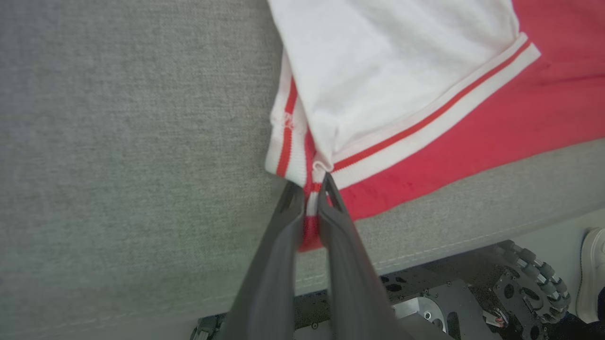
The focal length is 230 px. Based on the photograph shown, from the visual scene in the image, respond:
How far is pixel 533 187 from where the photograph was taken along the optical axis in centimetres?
15.4

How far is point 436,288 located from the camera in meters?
0.365

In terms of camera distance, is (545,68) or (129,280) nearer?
(129,280)

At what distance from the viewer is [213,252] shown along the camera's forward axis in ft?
0.345

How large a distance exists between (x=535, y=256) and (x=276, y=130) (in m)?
0.532

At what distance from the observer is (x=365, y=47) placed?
0.350 ft

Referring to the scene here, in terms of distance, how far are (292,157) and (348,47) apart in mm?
57

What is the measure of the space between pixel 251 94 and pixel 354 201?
7.2 centimetres

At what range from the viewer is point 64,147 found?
0.284 ft

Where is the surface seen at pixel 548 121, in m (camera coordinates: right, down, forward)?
(0.164, -0.027, 0.145)

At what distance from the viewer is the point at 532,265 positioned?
1.231ft

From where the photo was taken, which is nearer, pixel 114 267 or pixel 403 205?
pixel 114 267

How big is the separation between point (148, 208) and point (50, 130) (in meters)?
0.047

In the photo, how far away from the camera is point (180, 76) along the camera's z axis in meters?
0.095

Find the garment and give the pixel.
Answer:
(401,71)

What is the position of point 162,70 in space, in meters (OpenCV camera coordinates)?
(-0.057, -0.038, 0.093)

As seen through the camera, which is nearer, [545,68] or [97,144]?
[97,144]

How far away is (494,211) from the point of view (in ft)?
0.489
